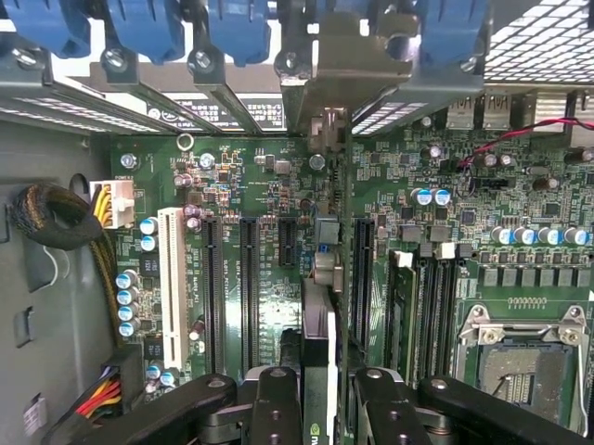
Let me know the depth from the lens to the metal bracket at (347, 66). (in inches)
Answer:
3.2 inches
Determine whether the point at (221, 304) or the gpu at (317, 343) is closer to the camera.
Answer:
the gpu at (317, 343)
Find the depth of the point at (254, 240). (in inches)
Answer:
7.8 inches
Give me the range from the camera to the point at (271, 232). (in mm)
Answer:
199 millimetres
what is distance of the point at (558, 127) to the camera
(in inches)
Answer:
6.5 inches
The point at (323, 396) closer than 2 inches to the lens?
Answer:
no
